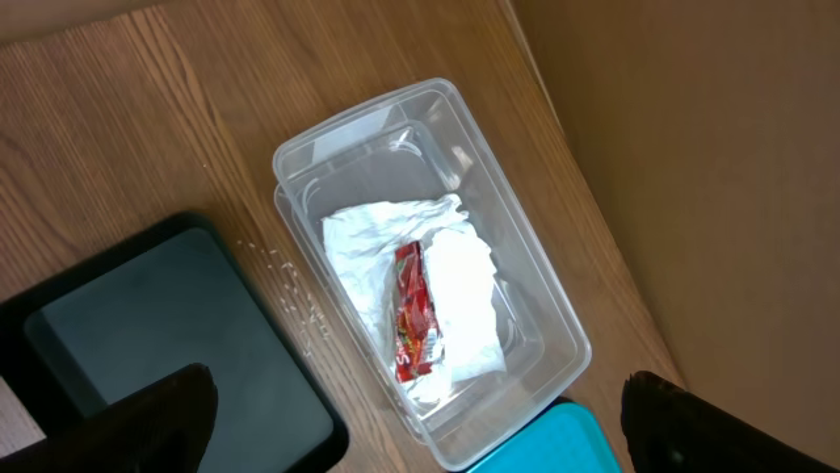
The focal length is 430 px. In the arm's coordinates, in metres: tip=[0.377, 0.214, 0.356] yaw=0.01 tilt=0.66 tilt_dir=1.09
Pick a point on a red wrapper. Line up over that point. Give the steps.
Red wrapper: at (418, 330)
Going straight down, the gripper lands at: (295, 309)
Gap right in the picture: about 0.111 m
Gap up in the picture: about -0.017 m
Picture right, in the arm's axes = (cos(yaw), sin(yaw)) = (cos(0.01), sin(0.01)) = (1.000, 0.010)
Picture up, in the arm's axes = (-sin(yaw), cos(yaw)) = (-0.010, 1.000)
Move = gap right * picture right + gap up * picture up = 0.111 * (1.000, 0.010) + (-0.017) * (-0.010, 1.000) = (0.111, -0.016) m
New position = tip + move = (0.377, 0.214) + (0.111, -0.016) = (0.488, 0.198) m
Distance to move = sqrt(0.111^2 + (-0.016)^2) = 0.112 m
Lined up already (within 0.02 m)? 0.112 >= 0.02, so no
